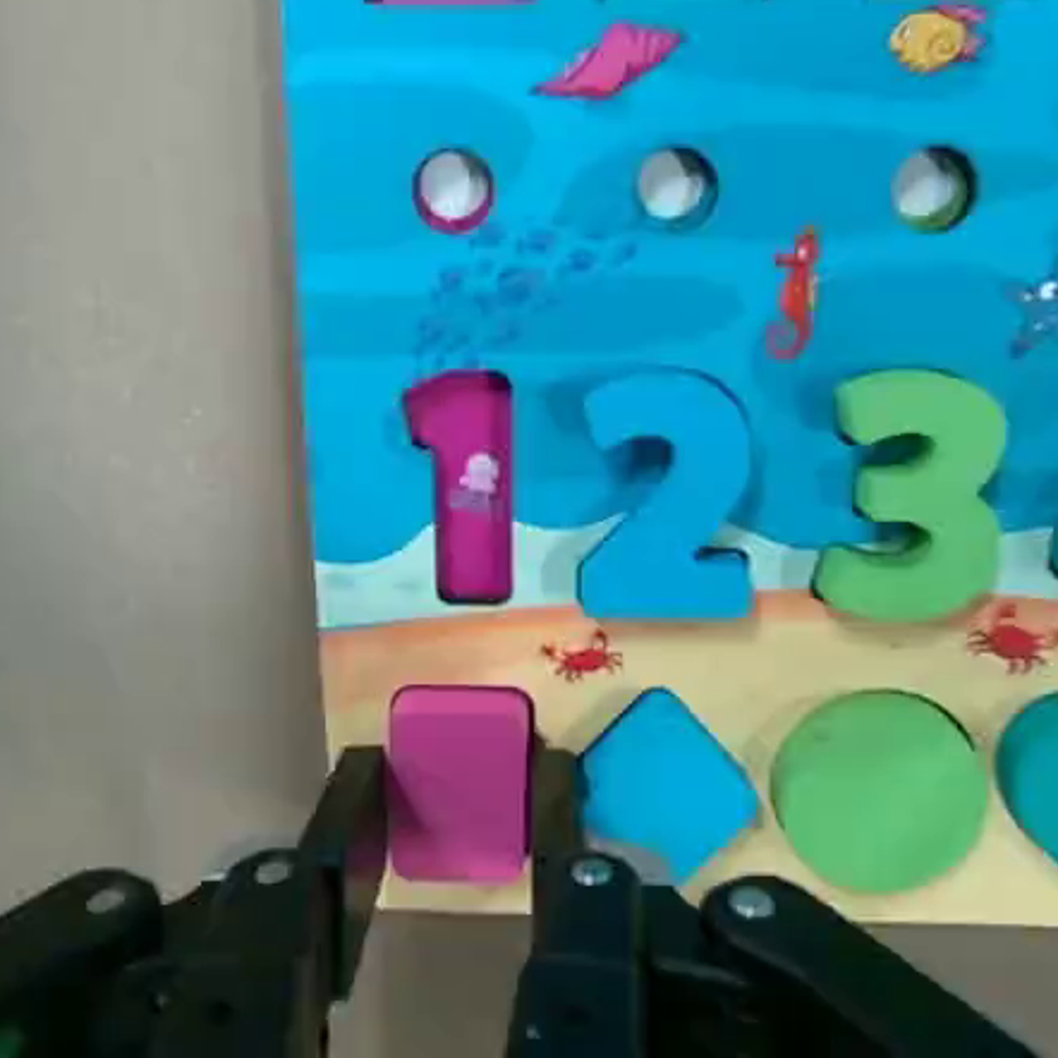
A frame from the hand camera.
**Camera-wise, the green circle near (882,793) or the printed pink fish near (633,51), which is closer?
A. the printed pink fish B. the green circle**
A.

